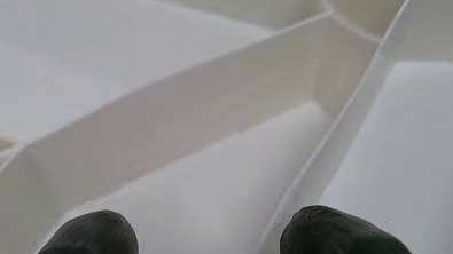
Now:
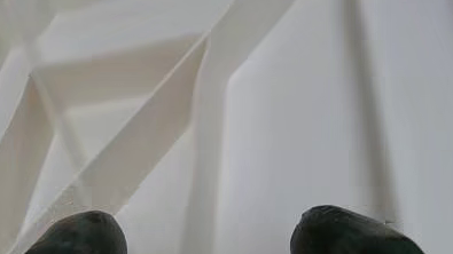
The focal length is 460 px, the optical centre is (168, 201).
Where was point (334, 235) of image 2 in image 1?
on the gripper
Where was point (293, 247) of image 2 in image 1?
on the gripper
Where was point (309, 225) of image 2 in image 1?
on the gripper
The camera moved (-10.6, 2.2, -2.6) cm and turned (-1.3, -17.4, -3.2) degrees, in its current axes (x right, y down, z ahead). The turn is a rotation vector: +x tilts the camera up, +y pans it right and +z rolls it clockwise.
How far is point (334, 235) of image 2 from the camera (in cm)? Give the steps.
Same point in image 1: it moves with the camera, so can't triangulate
Depth by eye ~ 8.3 cm
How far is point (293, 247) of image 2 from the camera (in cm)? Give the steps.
Same point in image 1: it moves with the camera, so can't triangulate
Depth by eye ~ 10.0 cm
